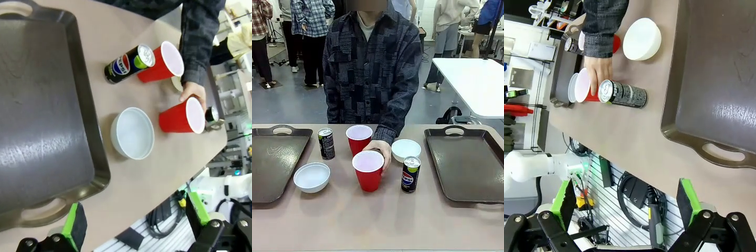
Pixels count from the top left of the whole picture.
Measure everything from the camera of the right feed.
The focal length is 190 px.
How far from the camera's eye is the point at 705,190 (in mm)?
340

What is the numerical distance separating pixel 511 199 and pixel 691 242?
4.709 m

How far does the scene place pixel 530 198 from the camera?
3837 millimetres

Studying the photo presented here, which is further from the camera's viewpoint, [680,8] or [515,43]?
[515,43]

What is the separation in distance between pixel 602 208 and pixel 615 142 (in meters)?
0.457

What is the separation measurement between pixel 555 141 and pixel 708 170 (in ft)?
11.051

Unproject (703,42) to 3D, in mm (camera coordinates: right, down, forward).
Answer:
(155, -175, 352)

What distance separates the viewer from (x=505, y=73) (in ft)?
9.866

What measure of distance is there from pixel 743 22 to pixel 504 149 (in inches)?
160.33

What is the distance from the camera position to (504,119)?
3.276m

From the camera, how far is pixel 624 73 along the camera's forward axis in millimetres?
546

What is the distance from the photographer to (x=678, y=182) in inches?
15.35

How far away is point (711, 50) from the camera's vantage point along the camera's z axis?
0.338 m

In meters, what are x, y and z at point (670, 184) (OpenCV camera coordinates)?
(0.090, 0.130, 0.404)

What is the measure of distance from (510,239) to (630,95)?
386 millimetres

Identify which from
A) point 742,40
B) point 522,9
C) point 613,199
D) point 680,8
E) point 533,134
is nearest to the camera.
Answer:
point 742,40

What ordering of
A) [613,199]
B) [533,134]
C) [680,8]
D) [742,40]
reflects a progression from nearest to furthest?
[742,40], [680,8], [613,199], [533,134]

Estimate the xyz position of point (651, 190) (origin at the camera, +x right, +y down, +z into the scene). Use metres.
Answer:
(0.073, 0.219, 0.617)

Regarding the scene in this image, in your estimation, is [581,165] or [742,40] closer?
[742,40]

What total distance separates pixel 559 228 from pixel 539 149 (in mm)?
4451

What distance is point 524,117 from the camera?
3622mm

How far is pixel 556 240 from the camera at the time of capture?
7.2 cm
